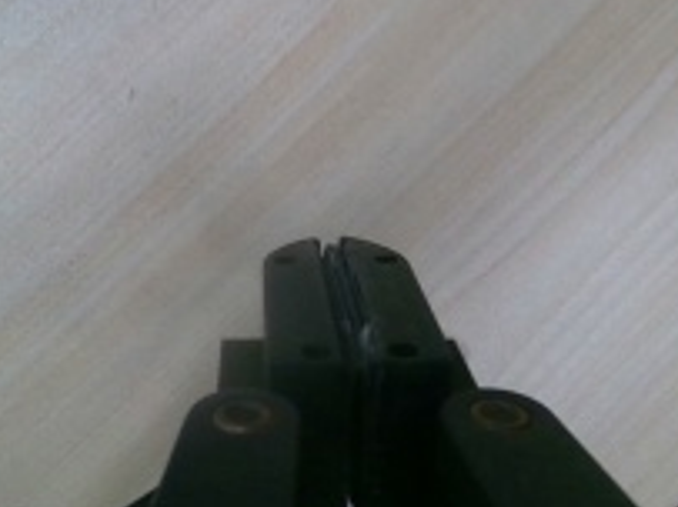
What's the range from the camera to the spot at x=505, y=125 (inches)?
It's about 6.5in away.

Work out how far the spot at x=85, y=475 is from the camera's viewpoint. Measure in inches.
The camera is 5.8in from the spot at x=85, y=475.

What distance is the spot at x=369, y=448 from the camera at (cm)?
Roughly 8.4cm.

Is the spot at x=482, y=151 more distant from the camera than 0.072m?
Yes.

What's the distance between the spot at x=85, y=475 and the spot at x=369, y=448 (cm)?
~8.9cm

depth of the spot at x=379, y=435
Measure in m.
Close to 0.083m.

